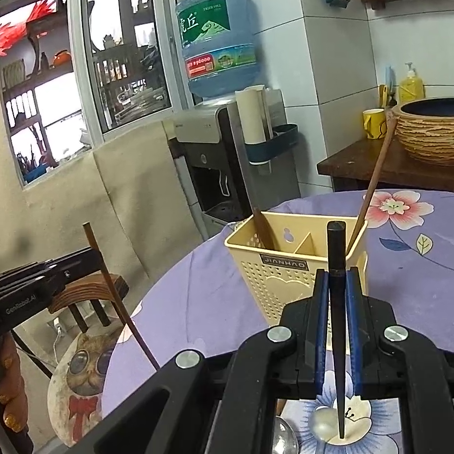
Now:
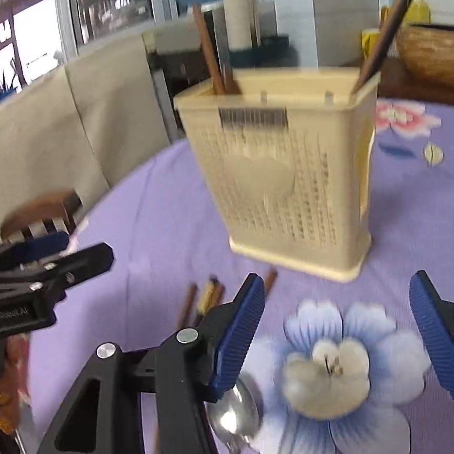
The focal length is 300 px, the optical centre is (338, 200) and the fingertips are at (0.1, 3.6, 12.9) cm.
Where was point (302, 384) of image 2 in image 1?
[327, 425]
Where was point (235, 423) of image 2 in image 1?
[282, 449]
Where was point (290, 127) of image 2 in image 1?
[309, 268]
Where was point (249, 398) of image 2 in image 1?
[291, 434]
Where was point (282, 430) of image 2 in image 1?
out of view
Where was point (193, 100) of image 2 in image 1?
[241, 241]
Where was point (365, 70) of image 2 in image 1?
[363, 211]
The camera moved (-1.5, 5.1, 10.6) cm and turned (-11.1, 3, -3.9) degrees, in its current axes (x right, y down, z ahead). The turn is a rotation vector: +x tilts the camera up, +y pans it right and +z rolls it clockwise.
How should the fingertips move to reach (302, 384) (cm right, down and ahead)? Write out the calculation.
In image 1: (327, 425)
Lens distortion: too large to triangulate
Depth ≈ 17.7 cm
Right of the camera ≈ -2.5 cm
Down from the camera ≈ 12.7 cm
Offset = (right, down, depth) − fingertips = (-2.5, 12.7, 17.7) − (0.1, 3.6, 12.9) = (-2.6, 9.1, 4.8) cm
Between the fingers? no
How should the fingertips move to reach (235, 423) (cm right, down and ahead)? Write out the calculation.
In image 1: (282, 449)
Lens distortion: too large to triangulate
Depth ≈ 14.6 cm
Right of the camera ≈ -6.7 cm
Down from the camera ≈ 14.6 cm
Offset = (right, down, depth) − fingertips = (-6.7, 14.6, 14.6) − (0.1, 3.6, 12.9) = (-6.8, 11.0, 1.7) cm
Between the fingers? no
